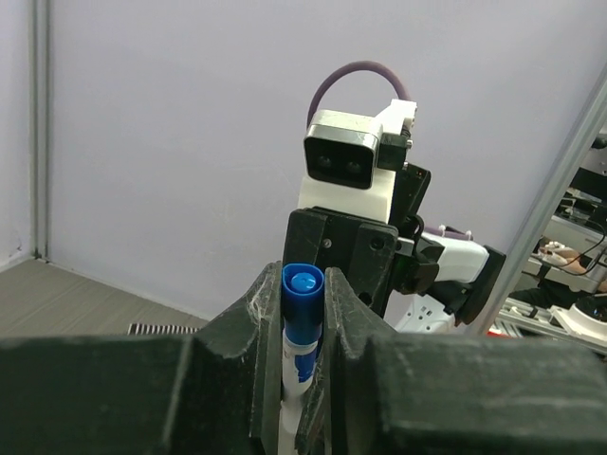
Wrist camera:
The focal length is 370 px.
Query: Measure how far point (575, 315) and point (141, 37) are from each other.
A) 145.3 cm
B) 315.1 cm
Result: A)
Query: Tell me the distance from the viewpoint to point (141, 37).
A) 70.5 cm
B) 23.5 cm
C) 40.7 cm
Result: A)
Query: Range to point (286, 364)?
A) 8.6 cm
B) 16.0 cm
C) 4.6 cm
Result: B)
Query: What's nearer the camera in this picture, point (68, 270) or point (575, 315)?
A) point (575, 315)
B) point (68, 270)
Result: B)
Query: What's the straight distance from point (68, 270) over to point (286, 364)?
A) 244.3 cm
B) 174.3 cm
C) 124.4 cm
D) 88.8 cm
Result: D)
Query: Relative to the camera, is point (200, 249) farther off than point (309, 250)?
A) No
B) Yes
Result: B)
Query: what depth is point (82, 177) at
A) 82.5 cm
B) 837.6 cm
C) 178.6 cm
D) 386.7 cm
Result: A)
